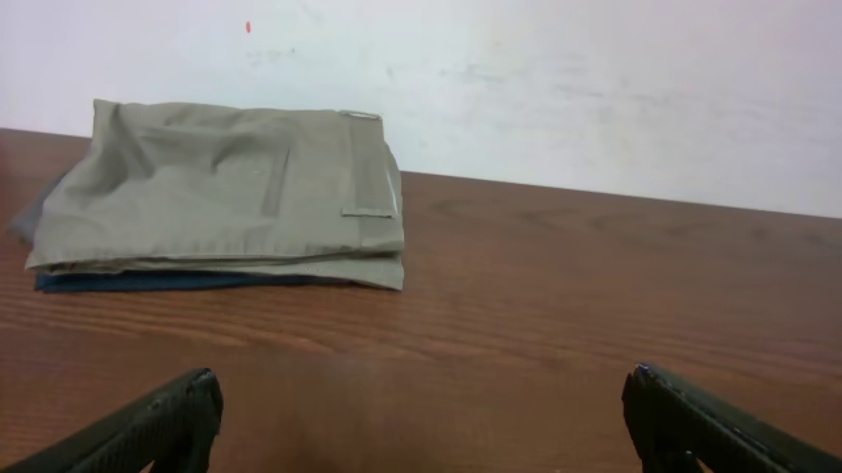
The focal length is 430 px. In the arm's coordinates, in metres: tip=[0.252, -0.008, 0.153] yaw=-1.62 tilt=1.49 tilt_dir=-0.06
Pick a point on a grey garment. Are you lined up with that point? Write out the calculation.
Grey garment: pixel (208, 188)
Going straight down, the gripper lands: below the picture
Error right in the picture ≈ -0.171 m
Error up in the picture ≈ 0.269 m
Picture right, in the arm's axes = (cos(yaw), sin(yaw)) = (cos(-1.62), sin(-1.62)) = (-0.049, -0.999)
Picture up, in the arm's axes = (-sin(yaw), cos(yaw)) = (0.999, -0.049)
Move = error right × picture right + error up × picture up = -0.171 × (-0.049, -0.999) + 0.269 × (0.999, -0.049) = (0.277, 0.158) m
New position = tip + move = (0.252, -0.008) + (0.277, 0.158) = (0.529, 0.150) m
Distance to move = √(0.277² + 0.158²) = 0.319 m
Lined up (within 0.02 m)? 0.319 ≥ 0.02, so no
